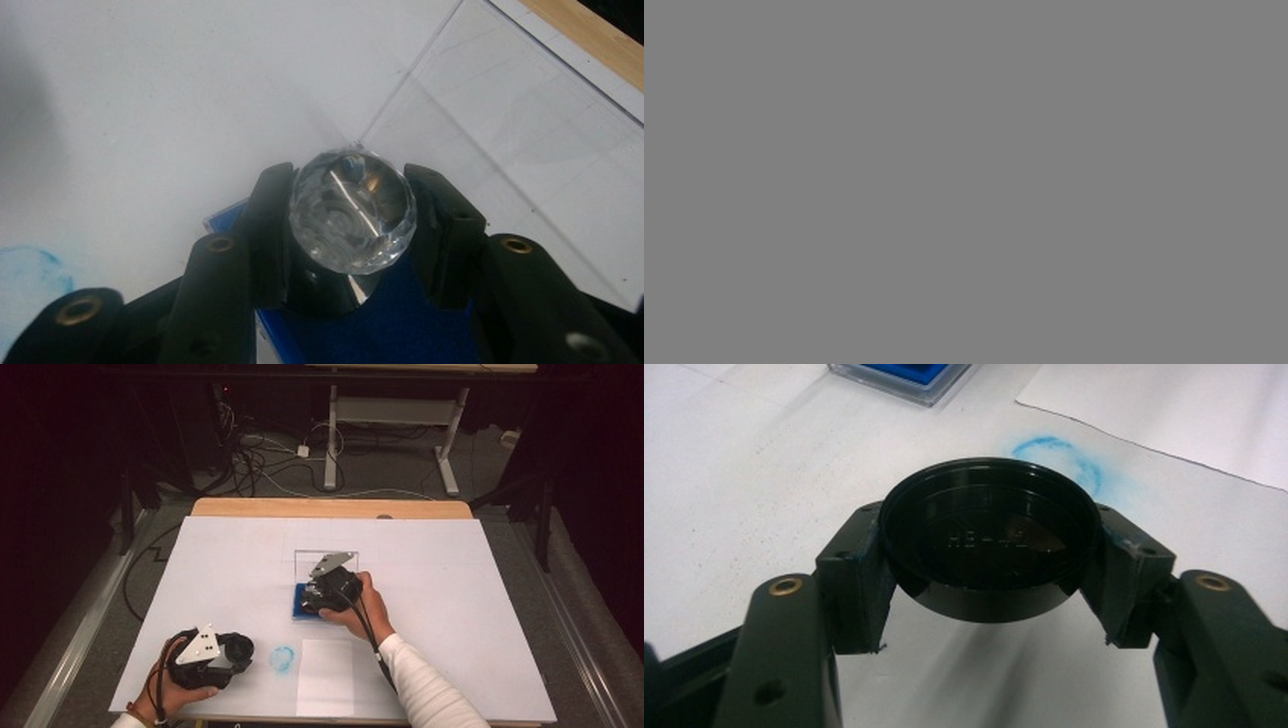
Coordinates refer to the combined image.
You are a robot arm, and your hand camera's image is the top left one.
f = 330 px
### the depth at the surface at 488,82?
It's 23.1 centimetres away.

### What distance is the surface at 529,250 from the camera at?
Maybe 6.8 centimetres.

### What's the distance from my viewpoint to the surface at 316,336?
13.0 centimetres.

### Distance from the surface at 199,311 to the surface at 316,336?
About 8.8 centimetres, straight-line.

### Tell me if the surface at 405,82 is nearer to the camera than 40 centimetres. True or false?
true

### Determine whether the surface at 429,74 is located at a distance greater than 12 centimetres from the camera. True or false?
true

